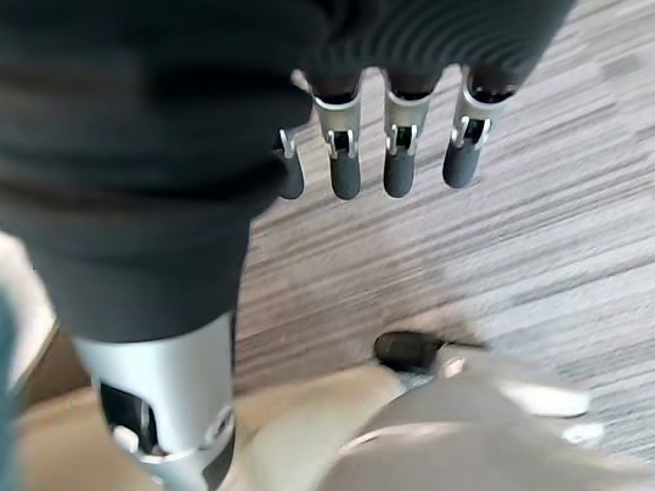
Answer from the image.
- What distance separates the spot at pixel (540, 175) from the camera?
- 631mm.
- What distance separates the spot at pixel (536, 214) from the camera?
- 617mm.
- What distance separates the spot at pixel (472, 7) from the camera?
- 64mm.
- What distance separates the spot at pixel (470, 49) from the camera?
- 76mm.
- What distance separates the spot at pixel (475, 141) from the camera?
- 159mm.
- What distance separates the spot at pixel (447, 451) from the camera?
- 174mm.
